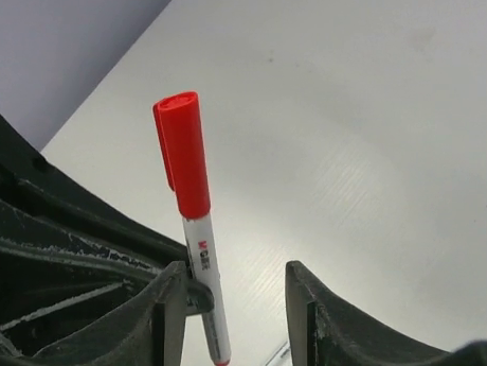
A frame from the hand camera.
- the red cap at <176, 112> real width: 0.5 in
